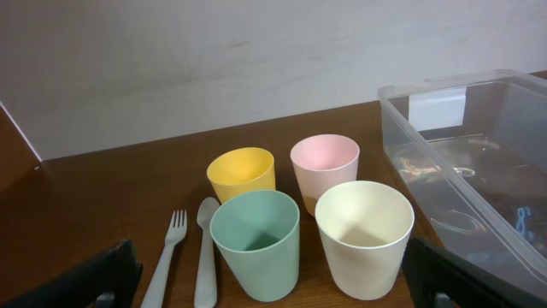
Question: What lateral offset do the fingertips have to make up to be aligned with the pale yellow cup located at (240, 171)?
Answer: 0.043 m left

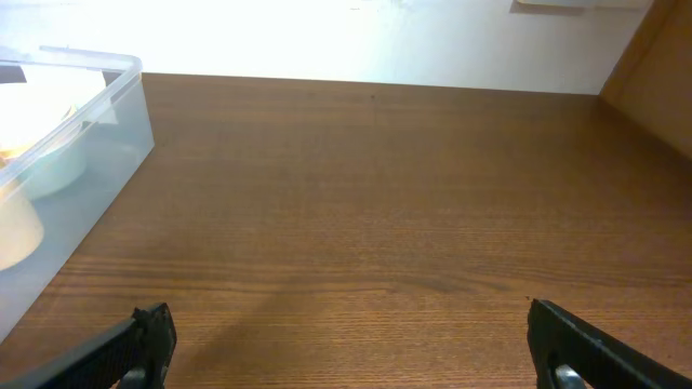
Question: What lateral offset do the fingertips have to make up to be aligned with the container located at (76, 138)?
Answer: 0.208 m left

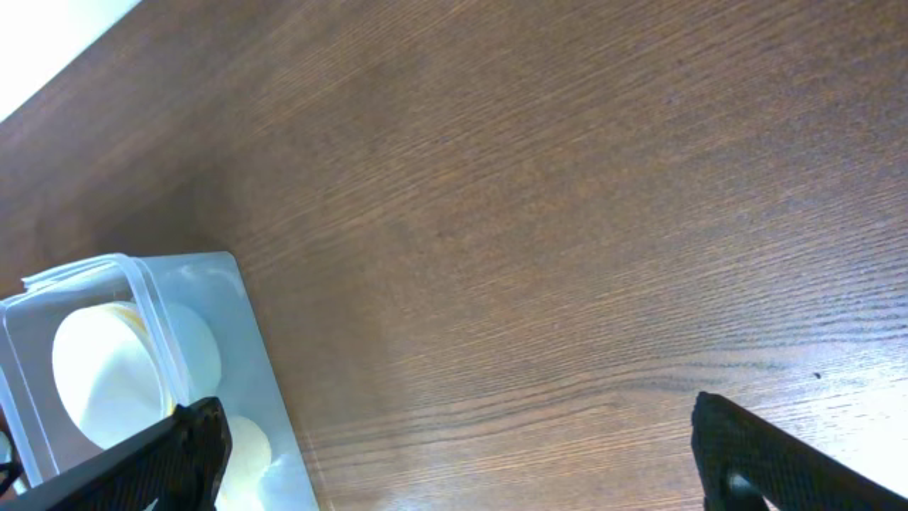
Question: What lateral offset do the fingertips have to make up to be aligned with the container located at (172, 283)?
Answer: 0.196 m left

